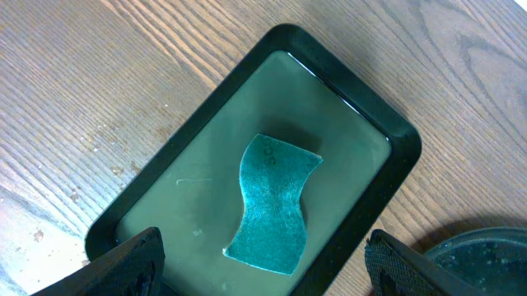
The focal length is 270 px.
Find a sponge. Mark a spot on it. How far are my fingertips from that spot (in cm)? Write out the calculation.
Where the fingertips would meet: pixel (262, 243), depth ≈ 9.5 cm
Sponge: pixel (272, 206), depth ≈ 24.1 cm
Ahead = object depth - fingertip depth = 24.1 - 9.5 = 14.6 cm
Right of the fingertips ≈ 0.7 cm
Down from the fingertips ≈ 1.9 cm
Straight-line distance = √(ahead² + right² + down²) = √(14.6² + 0.7² + 1.9²) = 14.7 cm
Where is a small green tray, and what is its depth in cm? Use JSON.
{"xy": [401, 142], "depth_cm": 27.9}
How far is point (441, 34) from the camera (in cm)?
31.9
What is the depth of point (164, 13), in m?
0.27
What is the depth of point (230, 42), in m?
0.28
